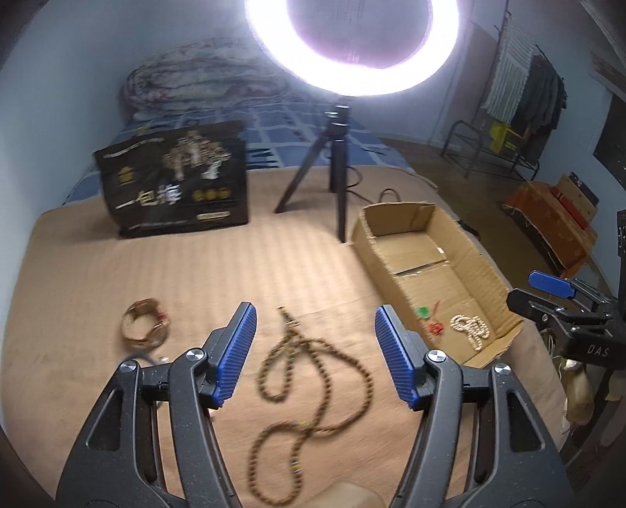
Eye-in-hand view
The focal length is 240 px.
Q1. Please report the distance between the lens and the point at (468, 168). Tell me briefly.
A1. The point at (468, 168) lies at roughly 148.9 centimeters from the camera.

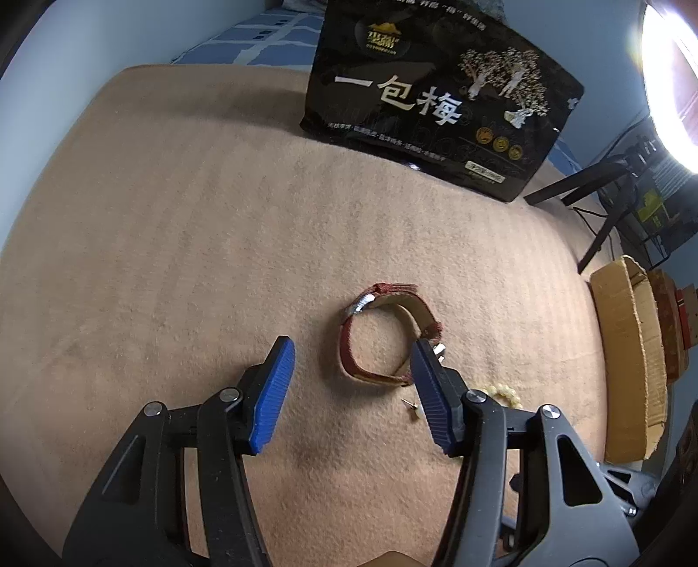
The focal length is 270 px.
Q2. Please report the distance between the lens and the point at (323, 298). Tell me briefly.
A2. The point at (323, 298) lies at roughly 15.6 centimeters from the camera.

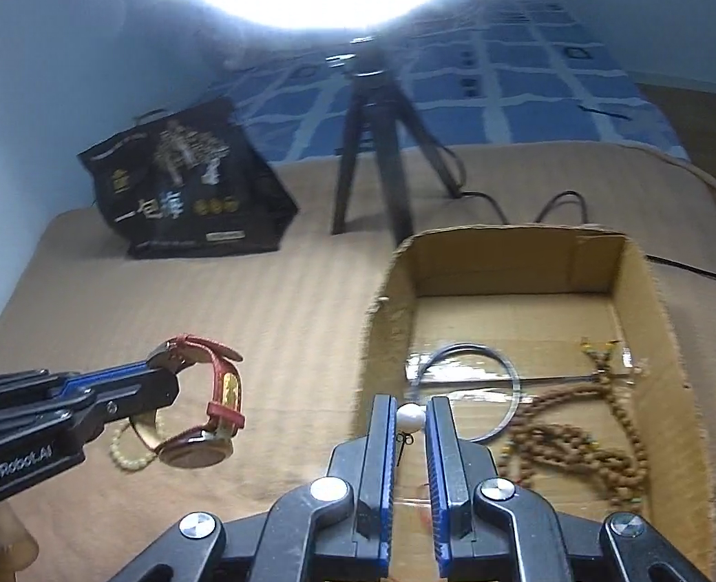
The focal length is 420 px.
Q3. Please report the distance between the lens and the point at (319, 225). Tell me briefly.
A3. The point at (319, 225) lies at roughly 43.6 centimeters from the camera.

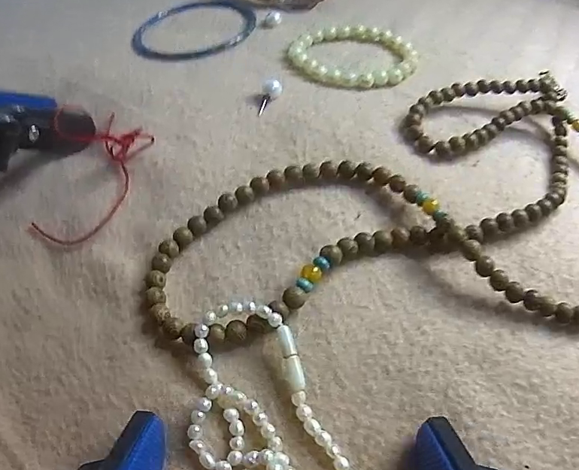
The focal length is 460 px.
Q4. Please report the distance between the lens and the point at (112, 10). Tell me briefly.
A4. The point at (112, 10) lies at roughly 27.9 centimeters from the camera.

